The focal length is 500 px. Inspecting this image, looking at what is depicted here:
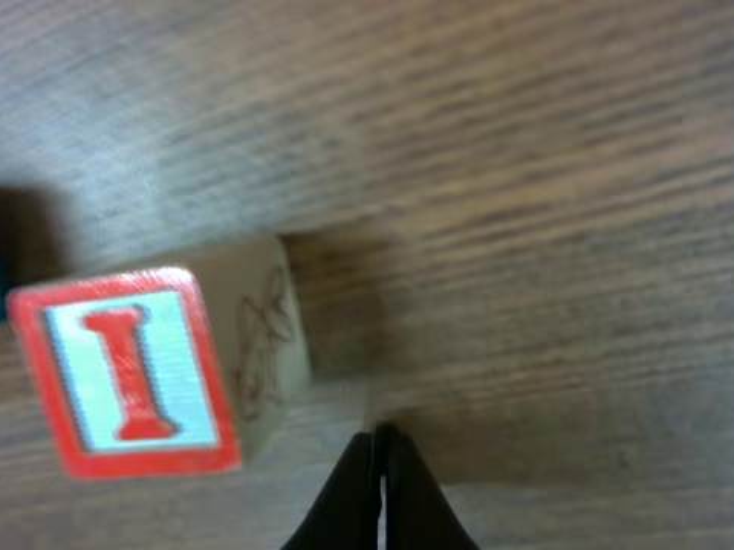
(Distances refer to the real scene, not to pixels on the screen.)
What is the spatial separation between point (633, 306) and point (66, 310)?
86 millimetres

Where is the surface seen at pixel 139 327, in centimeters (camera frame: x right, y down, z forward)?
(-2.9, 0.7, 6.4)

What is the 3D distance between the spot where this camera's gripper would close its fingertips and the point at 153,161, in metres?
0.071

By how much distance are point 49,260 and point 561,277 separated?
101 mm

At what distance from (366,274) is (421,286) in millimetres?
10

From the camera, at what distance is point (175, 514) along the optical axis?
111mm

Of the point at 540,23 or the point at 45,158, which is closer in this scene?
the point at 540,23

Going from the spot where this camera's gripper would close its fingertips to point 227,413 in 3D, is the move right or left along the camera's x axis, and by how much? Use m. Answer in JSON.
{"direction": "left", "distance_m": 0.021}

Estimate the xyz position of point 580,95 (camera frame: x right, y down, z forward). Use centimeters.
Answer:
(3.4, -2.9, 7.7)

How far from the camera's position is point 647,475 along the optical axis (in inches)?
3.42

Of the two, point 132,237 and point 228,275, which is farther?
point 132,237

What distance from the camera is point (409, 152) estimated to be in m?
0.085

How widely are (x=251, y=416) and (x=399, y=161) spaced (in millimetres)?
48

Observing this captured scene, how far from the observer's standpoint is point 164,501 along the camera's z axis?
4.38 inches

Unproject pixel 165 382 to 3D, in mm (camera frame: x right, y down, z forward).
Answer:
(-26, 14, 66)

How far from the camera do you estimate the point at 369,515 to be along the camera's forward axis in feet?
0.225

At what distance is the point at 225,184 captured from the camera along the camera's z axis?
93mm

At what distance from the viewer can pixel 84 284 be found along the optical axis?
6.5 cm

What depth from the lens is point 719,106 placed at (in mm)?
73

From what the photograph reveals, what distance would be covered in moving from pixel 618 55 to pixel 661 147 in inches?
0.62

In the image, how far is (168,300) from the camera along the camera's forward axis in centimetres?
6.3

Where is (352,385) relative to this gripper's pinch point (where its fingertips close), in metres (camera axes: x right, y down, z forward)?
(-0.006, -0.013, 0.001)

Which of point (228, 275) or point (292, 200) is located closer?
point (228, 275)

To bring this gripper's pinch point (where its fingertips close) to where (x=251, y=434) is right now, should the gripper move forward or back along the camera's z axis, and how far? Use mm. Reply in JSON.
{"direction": "back", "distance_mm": 25}
